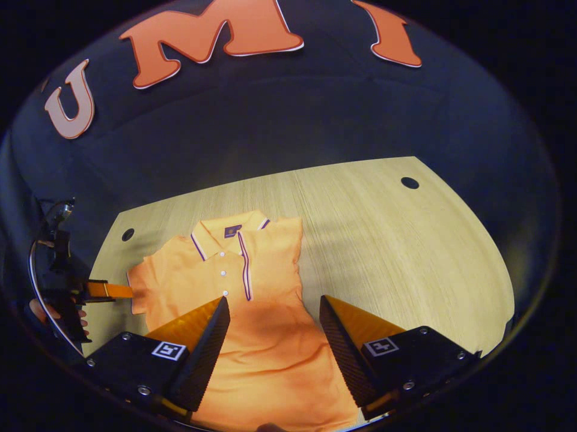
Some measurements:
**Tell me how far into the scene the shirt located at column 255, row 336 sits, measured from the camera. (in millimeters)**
225

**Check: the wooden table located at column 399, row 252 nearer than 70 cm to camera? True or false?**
true

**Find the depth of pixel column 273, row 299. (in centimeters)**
26.7

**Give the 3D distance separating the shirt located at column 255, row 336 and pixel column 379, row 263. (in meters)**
0.242

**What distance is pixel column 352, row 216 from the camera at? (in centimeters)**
39.0

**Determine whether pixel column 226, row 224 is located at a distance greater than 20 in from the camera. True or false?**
false

